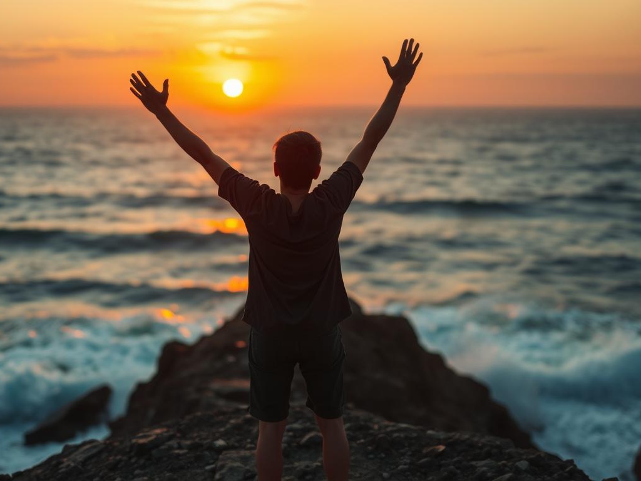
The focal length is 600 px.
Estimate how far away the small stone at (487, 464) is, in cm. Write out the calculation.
Endpoints: (473, 464), (498, 462)
True size ≈ 16.6 cm
Apparent size = √((498 - 473)² + (464 - 462)²) = 25 px
Depth = focal length × true size / apparent size = 600 × 16.6 / 25 = 398.4 cm
